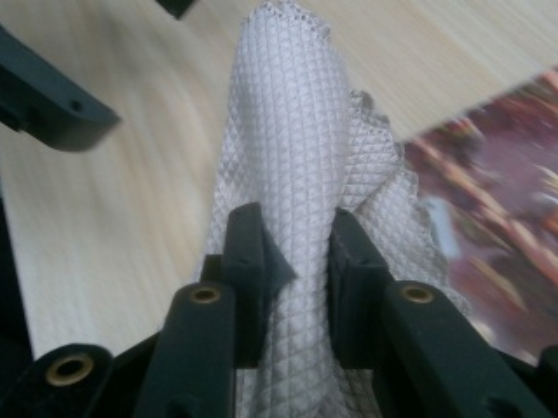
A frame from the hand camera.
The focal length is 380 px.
camera range to the bunched white cloth at pixel <293, 148>: 8 centimetres
camera range to the point at <9, 115>: 9 centimetres
camera range to the point at <422, 168>: 13 centimetres
camera range to the point at <452, 164>: 13 centimetres
camera range to the point at <339, 98>: 9 centimetres
camera range to the point at <501, 131>: 13 centimetres
